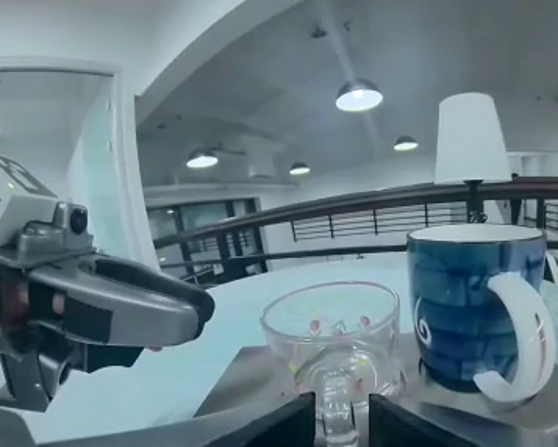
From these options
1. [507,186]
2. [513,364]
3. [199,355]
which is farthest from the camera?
[507,186]

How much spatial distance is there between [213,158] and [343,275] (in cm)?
390.1

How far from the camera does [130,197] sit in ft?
5.676

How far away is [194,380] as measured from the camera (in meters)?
0.270

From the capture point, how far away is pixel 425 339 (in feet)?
0.322

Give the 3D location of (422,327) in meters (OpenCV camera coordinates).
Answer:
(0.075, 0.053, 0.100)

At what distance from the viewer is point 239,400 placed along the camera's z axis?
12.8cm

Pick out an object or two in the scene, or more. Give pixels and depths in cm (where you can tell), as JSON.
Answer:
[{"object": "blue mug", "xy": [469, 302], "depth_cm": 7.5}, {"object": "clear cup", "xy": [329, 325]}]

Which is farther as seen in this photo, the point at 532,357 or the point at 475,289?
the point at 475,289

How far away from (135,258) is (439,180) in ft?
6.261

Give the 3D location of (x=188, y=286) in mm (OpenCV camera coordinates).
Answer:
(-76, 49, 193)

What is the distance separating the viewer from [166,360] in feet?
1.129

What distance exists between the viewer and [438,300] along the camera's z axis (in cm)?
8.8

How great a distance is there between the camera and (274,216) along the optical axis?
1.166 m

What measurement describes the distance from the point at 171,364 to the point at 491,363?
406mm

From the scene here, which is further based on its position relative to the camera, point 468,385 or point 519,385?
point 468,385

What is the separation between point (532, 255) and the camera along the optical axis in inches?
2.47

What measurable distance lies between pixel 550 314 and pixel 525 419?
296 millimetres
